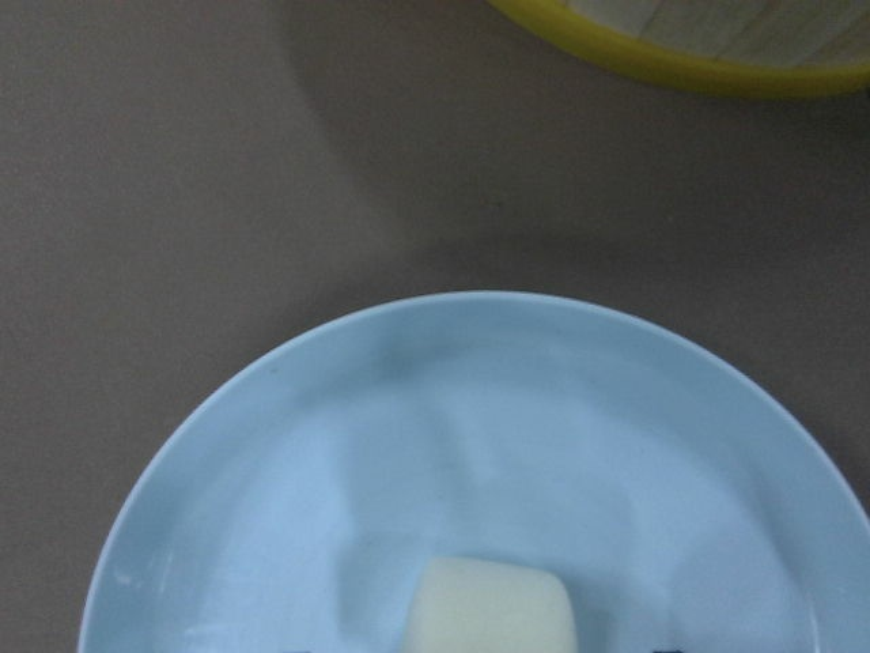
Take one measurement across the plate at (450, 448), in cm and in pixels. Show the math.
Actual span ≈ 15.1 cm
Edge pixels: (144, 472), (839, 472)
Span in the image = 839 - 144 = 695 px
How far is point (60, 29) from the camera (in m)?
0.162
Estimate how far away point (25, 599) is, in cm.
16.4
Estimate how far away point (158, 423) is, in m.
0.163
